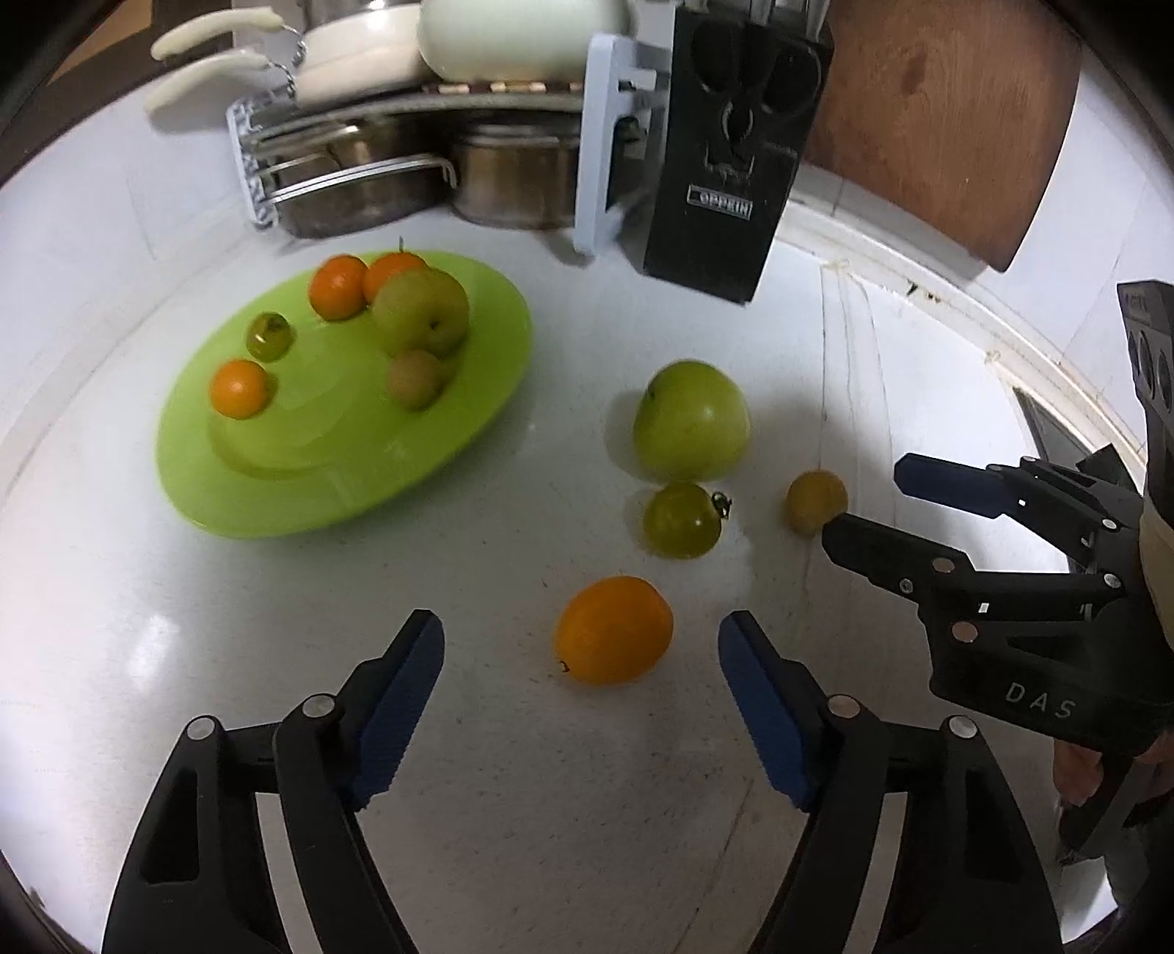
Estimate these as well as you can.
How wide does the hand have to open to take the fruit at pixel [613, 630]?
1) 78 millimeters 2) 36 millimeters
2
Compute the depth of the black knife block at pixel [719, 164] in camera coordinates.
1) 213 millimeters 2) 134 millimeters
1
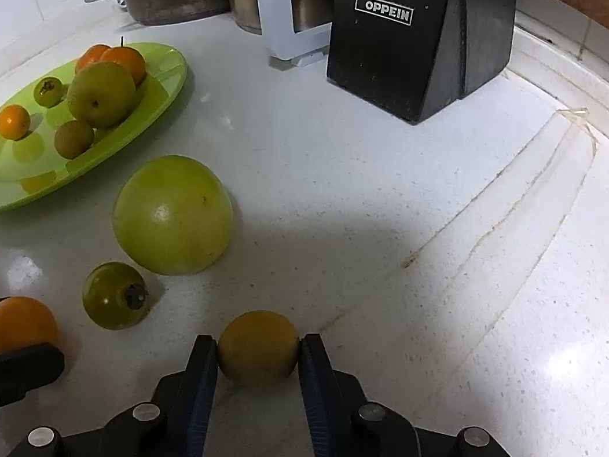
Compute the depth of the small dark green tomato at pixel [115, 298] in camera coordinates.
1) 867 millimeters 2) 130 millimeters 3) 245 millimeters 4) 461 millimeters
2
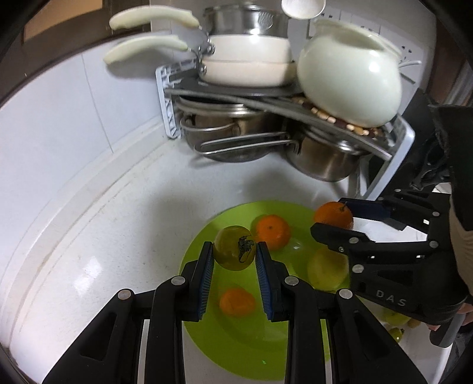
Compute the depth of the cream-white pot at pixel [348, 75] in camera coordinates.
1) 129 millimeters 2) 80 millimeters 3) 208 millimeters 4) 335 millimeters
1
